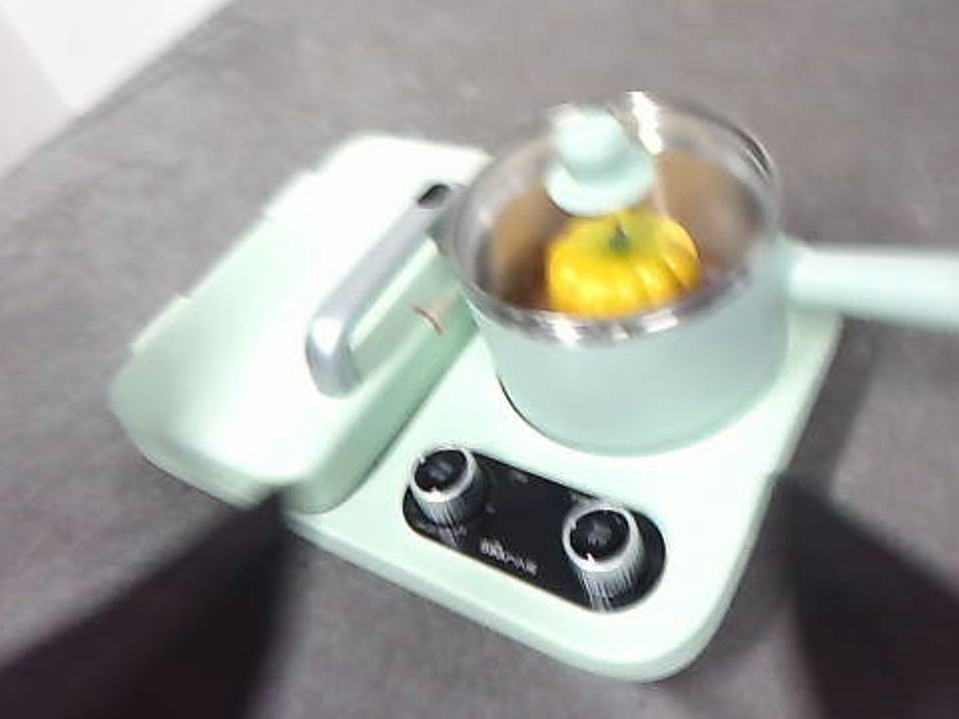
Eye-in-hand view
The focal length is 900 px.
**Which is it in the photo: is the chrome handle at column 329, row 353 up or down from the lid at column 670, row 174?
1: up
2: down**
2

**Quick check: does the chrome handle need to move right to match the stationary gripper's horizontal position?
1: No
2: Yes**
2

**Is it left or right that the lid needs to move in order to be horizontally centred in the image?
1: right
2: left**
2

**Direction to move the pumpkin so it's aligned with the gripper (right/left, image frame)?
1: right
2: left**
2

